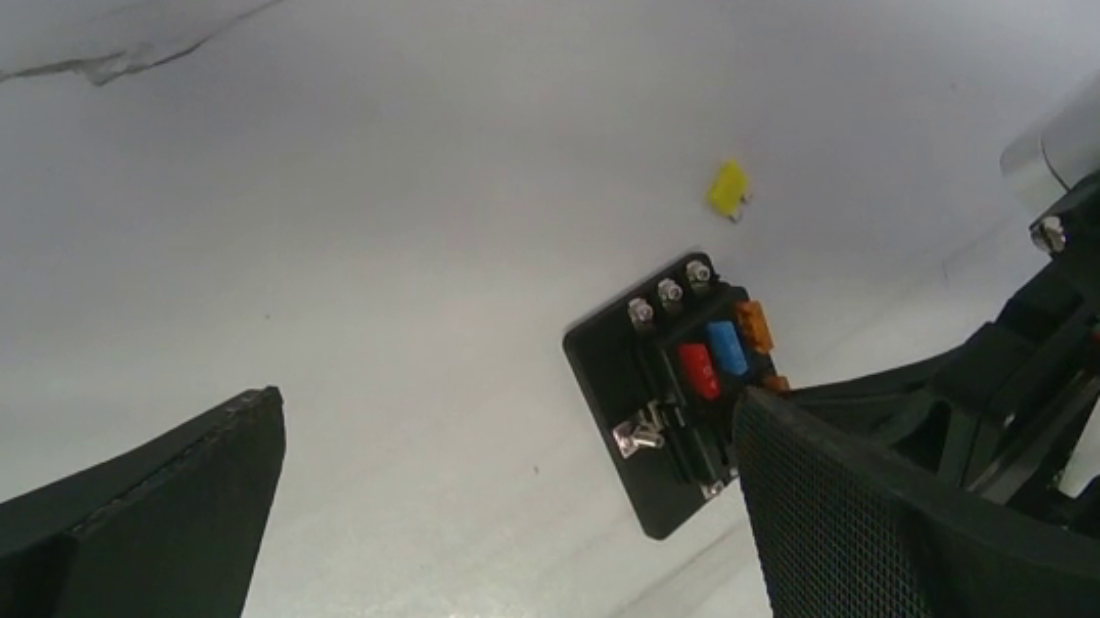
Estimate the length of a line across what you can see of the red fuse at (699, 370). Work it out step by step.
Real size ≈ 2.0 cm
Edge pixels: (691, 344), (709, 400)
Size in the image = sqrt((709 - 691)^2 + (400 - 344)^2) = 59 px
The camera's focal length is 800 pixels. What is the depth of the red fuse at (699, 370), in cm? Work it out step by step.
Distance from the camera = focal length * real size / size in the image = 800 * 2.0 / 59 = 27.1 cm
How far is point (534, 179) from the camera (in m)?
0.270
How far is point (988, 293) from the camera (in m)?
0.399
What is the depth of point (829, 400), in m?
0.244
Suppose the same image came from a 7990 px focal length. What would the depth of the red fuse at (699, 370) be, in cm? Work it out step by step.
Distance from the camera = focal length * real size / size in the image = 7990 * 2.0 / 59 = 270.8 cm
